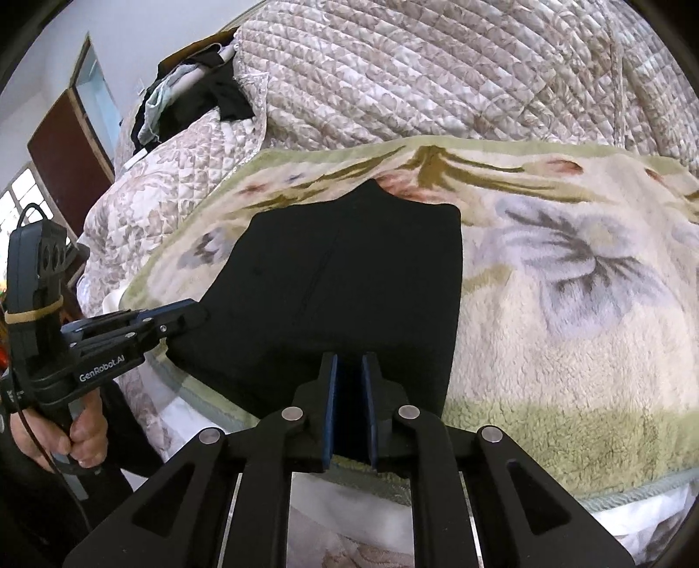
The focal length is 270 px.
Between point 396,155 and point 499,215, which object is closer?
point 499,215

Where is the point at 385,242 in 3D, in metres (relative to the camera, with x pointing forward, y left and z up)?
(0.183, -0.026, 0.035)

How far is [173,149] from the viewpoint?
15.69 inches

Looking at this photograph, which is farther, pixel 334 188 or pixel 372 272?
pixel 334 188

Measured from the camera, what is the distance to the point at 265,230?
0.24m

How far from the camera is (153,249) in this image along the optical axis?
0.38 meters

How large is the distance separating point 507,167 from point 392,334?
0.973 feet

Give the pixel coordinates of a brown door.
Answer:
(66, 162)

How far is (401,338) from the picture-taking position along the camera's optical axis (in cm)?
13.5

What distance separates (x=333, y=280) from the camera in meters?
0.17

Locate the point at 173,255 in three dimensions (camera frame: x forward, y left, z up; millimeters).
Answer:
(341, 262, 57)

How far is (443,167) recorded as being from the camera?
0.30m

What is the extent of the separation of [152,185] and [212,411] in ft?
1.43

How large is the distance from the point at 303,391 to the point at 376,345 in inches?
2.08

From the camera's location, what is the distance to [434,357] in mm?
125

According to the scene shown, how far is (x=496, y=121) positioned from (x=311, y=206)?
1.226 ft

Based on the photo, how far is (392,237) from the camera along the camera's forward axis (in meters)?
0.19

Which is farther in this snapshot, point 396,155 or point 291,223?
point 396,155
